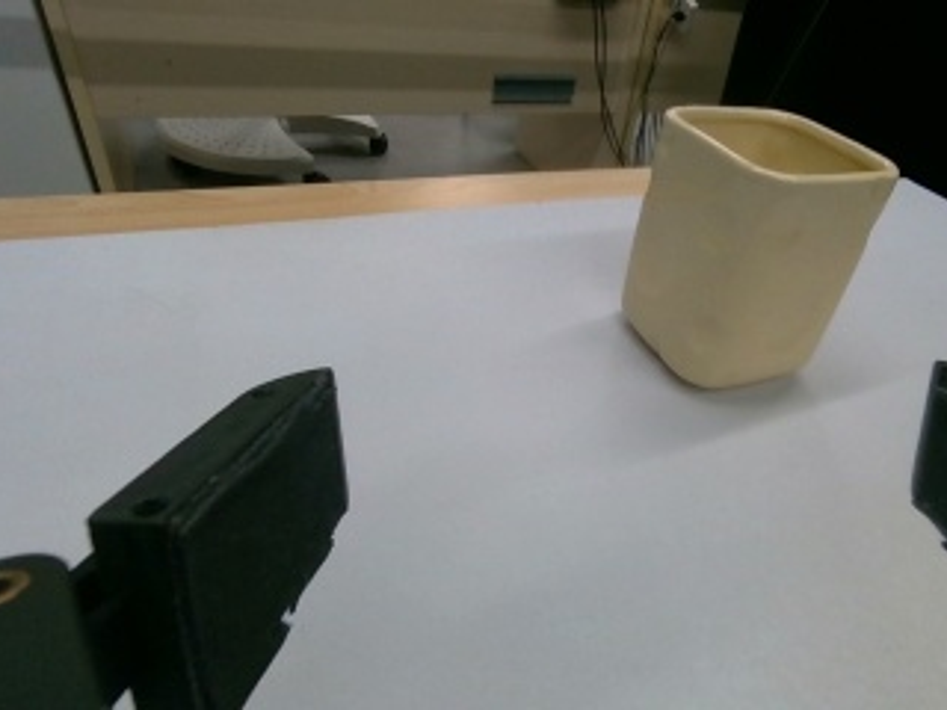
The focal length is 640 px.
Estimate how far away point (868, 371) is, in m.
0.34
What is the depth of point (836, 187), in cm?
24.4
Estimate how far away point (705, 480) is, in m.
0.26
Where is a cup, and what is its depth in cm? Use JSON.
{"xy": [747, 244], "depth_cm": 25.2}
